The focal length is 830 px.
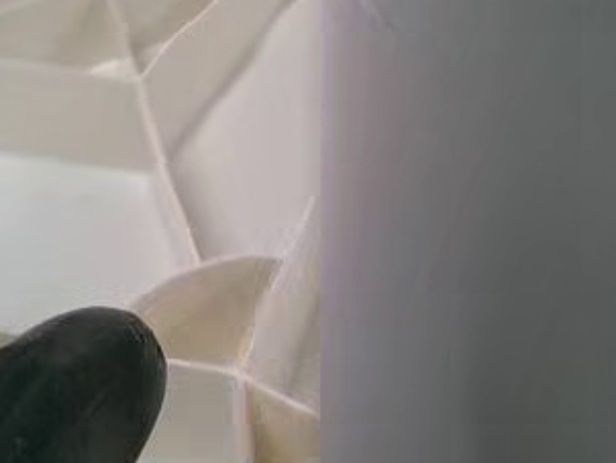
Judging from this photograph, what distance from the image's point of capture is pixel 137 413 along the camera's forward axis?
0.268 feet

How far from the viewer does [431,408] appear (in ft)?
0.181

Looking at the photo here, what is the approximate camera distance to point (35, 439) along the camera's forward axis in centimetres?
6.7

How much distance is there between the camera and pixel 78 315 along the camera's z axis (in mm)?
88

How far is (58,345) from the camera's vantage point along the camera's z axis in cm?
7.7

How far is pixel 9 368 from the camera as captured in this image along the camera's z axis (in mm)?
73
